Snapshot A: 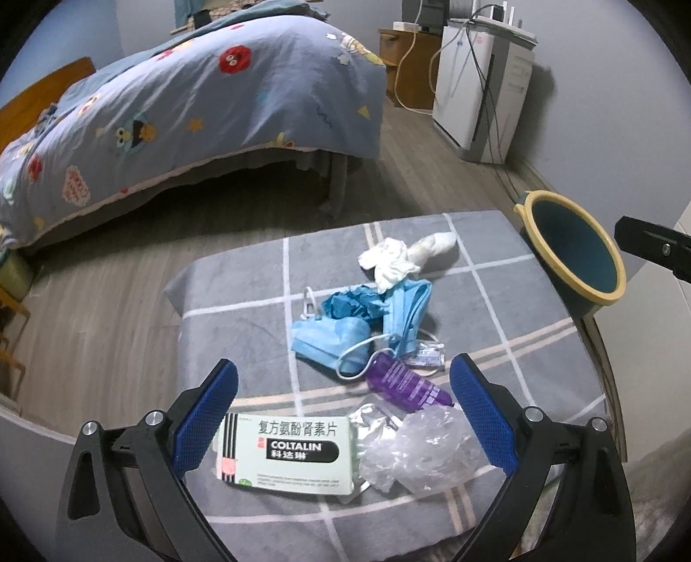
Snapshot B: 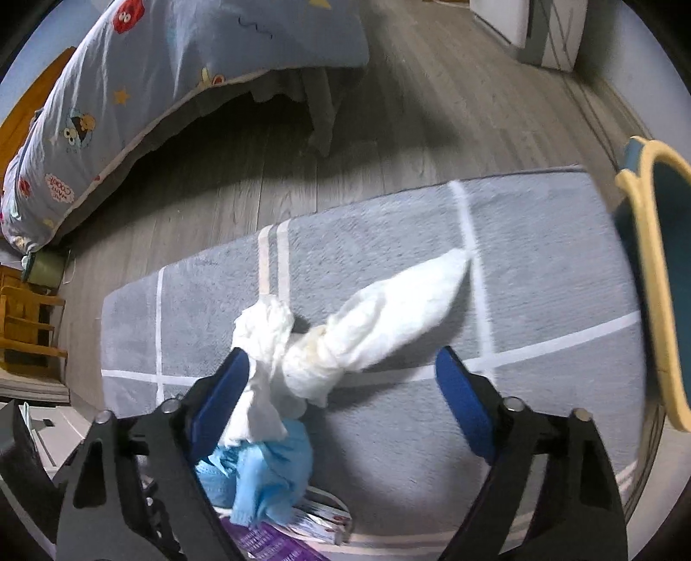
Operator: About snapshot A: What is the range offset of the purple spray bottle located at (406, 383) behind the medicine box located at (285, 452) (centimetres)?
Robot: 3.8 centimetres.
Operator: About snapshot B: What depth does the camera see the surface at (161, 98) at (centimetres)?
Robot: 30.9 centimetres.
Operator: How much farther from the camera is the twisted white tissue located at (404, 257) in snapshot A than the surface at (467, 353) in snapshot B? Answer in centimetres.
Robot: 17.7 centimetres.
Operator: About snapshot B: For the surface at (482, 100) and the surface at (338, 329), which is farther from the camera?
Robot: The surface at (482, 100).
